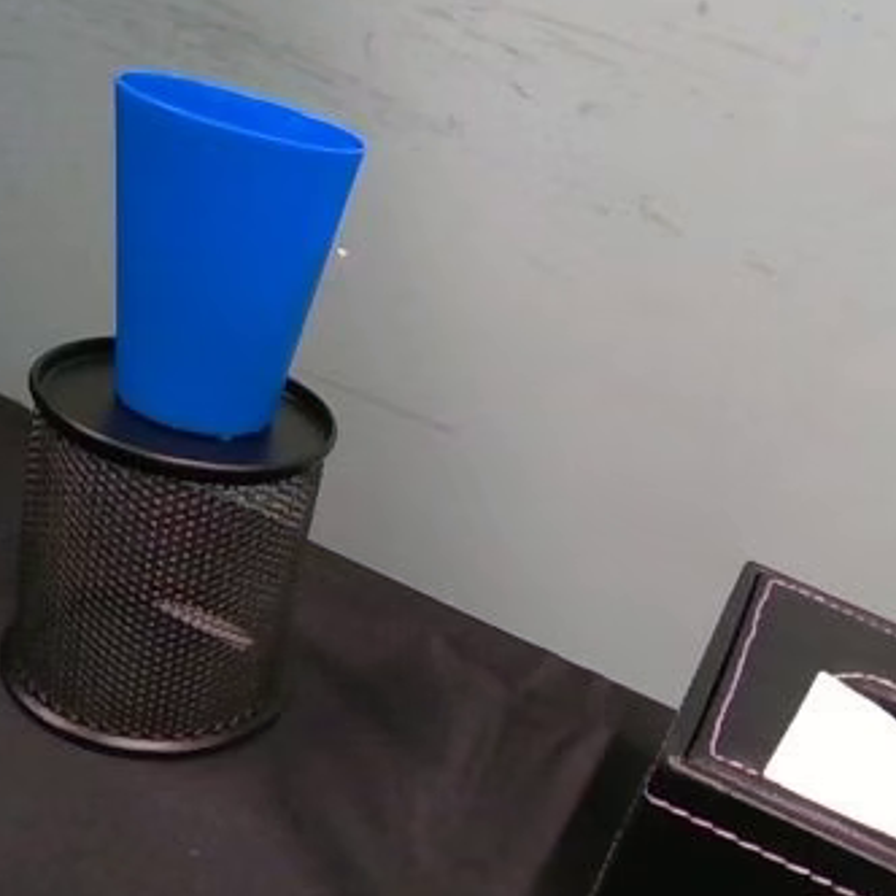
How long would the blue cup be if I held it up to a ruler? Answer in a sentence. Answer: At full length, the blue cup measures close to 9.3 cm.
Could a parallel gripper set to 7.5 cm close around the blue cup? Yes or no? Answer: Yes
